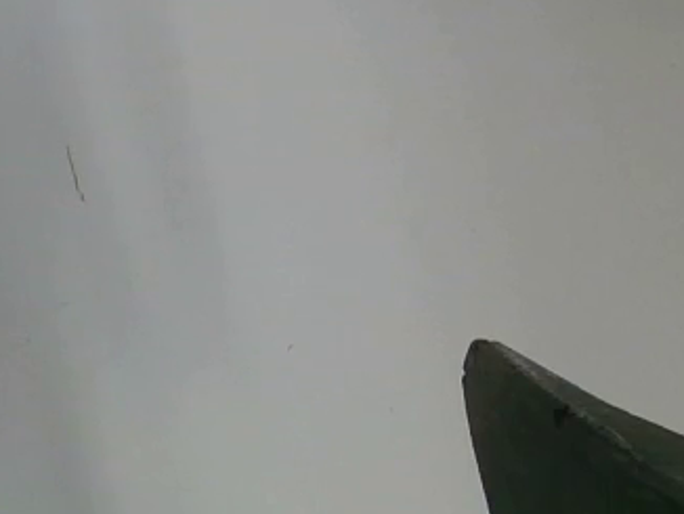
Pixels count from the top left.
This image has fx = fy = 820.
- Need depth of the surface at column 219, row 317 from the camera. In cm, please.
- around 36.5 cm
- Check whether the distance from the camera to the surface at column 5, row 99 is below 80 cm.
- yes
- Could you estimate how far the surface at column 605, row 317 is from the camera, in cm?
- around 41.2 cm
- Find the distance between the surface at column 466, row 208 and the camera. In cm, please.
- around 39.4 cm
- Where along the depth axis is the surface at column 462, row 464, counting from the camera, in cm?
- around 39.4 cm
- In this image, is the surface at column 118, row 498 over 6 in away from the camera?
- yes
